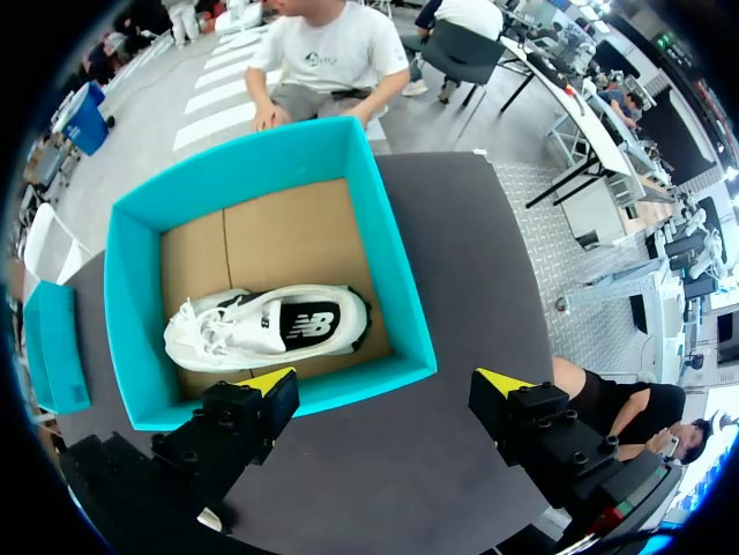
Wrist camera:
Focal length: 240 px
Question: I want the depth gap: how far behind the spot at pixel (275, 286) is the spot at pixel (545, 195)?
Answer: 94.0 cm

Question: I want the depth gap: how far behind the spot at pixel (269, 324) is the spot at pixel (564, 352)?
Answer: 112.8 cm

Question: I want the depth gap: how far behind the spot at pixel (366, 212) is the spot at pixel (508, 149)?
Answer: 128.0 cm

Question: Distance of the spot at pixel (217, 142) from the lens?
Answer: 106.8 cm

